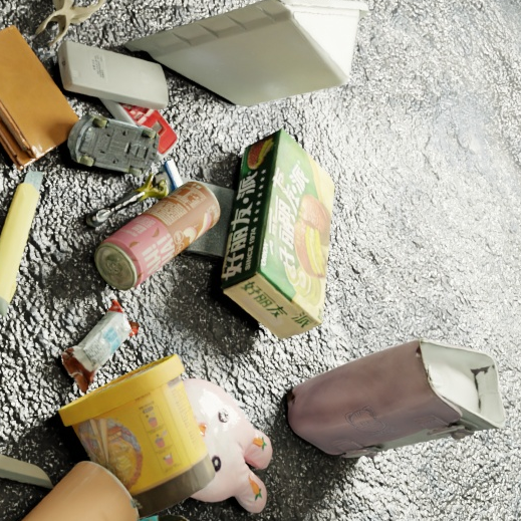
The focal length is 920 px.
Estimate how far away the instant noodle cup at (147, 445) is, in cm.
82.9
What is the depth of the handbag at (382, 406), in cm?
102.5
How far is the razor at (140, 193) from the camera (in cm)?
99.8
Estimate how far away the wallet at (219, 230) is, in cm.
107.5
